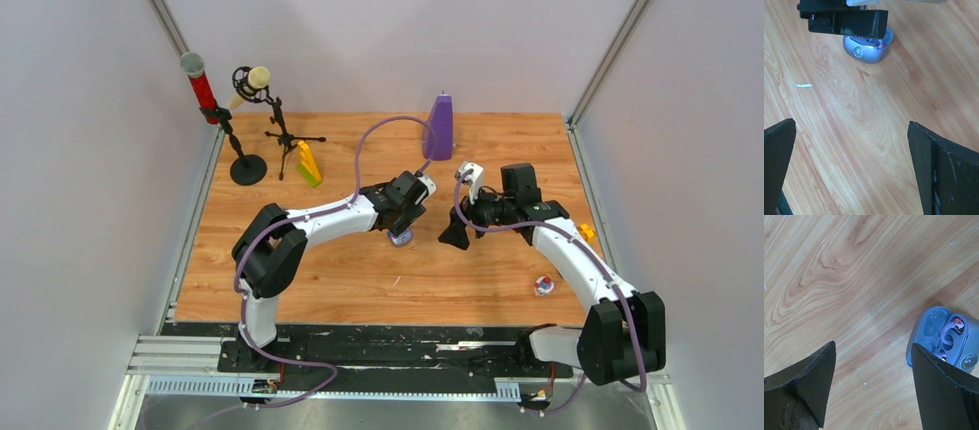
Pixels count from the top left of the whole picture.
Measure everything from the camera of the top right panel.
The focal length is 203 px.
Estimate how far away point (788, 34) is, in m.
0.340
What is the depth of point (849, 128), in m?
0.297
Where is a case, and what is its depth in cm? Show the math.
Position in the image: (867, 49)
Opposite edges: (847, 52), (890, 42)
Span in pixels = √((890 − 847)² + (52 − 42)²) = 44 px
Physical span ≈ 6.2 cm
Distance from the camera = focal length × physical span ÷ span in pixels = 203 × 6.2 ÷ 44 = 28.6 cm
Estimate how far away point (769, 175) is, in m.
0.106
